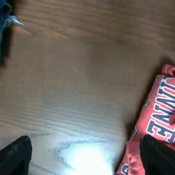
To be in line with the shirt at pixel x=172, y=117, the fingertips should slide twelve centimetres to the right.
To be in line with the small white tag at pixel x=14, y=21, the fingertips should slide fourteen centimetres to the left.
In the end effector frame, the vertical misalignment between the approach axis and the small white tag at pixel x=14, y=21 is five centimetres up.
